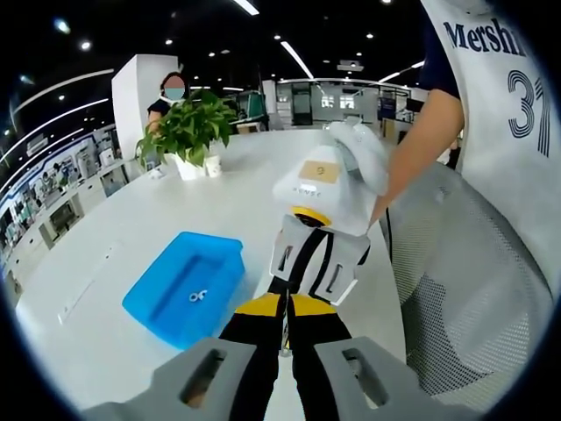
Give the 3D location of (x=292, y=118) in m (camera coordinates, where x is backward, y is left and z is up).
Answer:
(-5.095, -0.260, 2.796)

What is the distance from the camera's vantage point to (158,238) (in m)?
0.350

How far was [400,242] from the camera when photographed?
0.897ft

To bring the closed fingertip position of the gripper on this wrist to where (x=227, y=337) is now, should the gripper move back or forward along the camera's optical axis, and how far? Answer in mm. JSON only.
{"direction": "back", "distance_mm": 56}

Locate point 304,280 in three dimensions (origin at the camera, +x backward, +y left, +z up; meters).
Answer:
(-0.250, -0.030, -0.098)

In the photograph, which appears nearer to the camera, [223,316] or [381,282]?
[223,316]

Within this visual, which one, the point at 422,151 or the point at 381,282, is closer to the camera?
the point at 422,151

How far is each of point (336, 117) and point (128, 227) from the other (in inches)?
222.69

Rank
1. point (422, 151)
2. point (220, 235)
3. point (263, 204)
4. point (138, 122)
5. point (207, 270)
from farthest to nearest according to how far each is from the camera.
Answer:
point (138, 122) > point (263, 204) > point (220, 235) > point (207, 270) > point (422, 151)

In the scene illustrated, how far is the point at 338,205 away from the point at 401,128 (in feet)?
16.784

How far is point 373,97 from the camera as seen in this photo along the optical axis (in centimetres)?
436.9

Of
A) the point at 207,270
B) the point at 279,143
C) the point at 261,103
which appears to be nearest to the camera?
the point at 207,270

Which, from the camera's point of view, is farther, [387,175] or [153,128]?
[153,128]

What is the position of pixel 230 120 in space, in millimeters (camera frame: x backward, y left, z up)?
(-603, 197, 334)

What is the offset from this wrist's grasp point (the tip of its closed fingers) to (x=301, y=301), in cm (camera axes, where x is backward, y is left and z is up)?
(1.3, -0.7, 0.4)

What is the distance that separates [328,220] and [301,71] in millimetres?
5818

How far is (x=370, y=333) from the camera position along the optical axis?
0.539 feet

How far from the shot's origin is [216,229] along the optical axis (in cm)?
36.9

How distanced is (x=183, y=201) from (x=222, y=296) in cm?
39.4

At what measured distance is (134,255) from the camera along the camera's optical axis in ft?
0.972

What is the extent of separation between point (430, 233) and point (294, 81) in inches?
225.41

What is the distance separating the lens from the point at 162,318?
0.186 meters

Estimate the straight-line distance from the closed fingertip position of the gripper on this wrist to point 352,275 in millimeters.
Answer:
64

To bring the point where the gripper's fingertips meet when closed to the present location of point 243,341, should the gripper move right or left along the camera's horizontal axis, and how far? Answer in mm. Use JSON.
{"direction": "left", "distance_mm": 20}

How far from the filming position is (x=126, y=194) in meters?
0.639

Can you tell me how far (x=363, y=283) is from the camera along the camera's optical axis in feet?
0.754

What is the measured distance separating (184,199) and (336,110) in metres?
5.503
